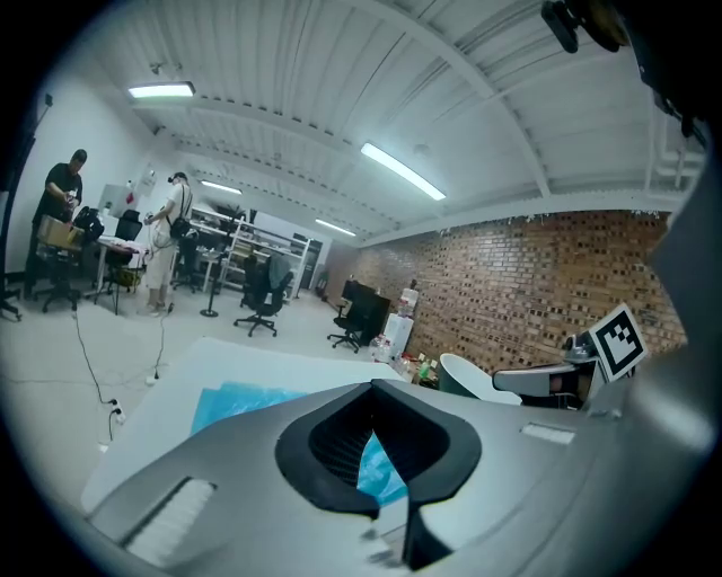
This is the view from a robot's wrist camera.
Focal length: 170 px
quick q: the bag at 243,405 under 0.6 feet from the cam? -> Nope.
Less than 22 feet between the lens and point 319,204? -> Yep.
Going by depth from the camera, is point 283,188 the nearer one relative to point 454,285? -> Nope.
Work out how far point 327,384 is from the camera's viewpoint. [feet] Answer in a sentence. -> From the viewpoint of this photo, point 327,384 is 1.7 feet away.
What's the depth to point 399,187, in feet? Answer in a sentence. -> From where the picture was taken, point 399,187 is about 8.1 feet away.
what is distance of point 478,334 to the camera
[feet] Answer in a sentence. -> The distance between the camera and point 478,334 comes out to 5.5 feet.
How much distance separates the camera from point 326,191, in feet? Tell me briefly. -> The range from the camera to point 326,191 is 10.6 feet.
